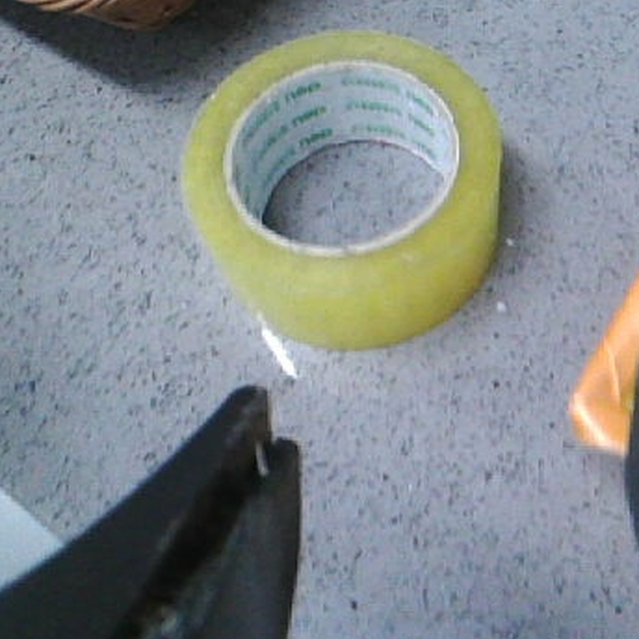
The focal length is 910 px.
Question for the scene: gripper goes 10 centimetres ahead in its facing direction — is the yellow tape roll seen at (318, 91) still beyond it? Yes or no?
yes
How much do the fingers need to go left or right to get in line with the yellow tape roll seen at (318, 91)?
Should be 5.0 centimetres left.
